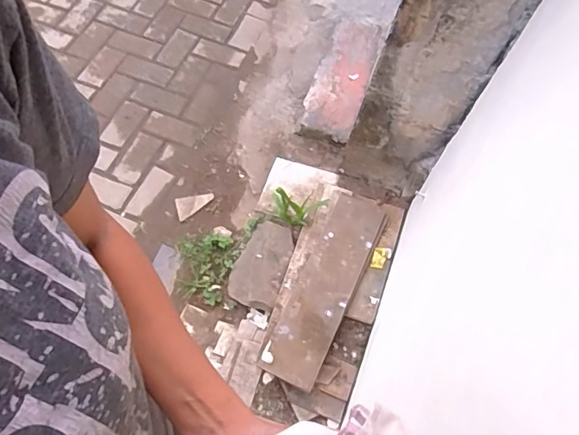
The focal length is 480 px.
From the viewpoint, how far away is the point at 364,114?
4.554ft

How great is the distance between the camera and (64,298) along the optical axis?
0.705 ft

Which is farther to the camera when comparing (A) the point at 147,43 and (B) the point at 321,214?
(A) the point at 147,43

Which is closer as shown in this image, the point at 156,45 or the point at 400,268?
the point at 400,268

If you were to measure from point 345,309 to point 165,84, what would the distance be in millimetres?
1129

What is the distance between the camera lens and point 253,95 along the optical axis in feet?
6.178

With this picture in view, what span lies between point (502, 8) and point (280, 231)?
867 millimetres

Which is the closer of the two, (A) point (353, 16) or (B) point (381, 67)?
(B) point (381, 67)

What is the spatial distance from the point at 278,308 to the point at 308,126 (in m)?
0.678

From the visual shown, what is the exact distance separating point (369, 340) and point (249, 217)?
56.4 centimetres

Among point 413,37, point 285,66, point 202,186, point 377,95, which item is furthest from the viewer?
point 285,66

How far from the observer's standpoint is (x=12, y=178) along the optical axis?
0.200 meters

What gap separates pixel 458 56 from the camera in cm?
109.9

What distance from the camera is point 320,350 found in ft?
4.264

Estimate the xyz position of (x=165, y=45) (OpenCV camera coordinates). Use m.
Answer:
(-0.511, -0.708, 1.980)

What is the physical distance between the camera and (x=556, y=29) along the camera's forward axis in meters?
0.979

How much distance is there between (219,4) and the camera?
2.140 metres

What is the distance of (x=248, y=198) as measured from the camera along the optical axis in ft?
5.497

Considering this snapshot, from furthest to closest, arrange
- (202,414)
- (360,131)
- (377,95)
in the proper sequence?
(360,131)
(377,95)
(202,414)

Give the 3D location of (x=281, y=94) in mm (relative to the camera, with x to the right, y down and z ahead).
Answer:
(-33, -482, 1879)

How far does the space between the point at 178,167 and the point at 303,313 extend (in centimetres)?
71.5

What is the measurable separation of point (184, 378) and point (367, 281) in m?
1.102

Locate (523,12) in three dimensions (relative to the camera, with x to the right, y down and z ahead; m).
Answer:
(0.470, -0.411, 0.964)
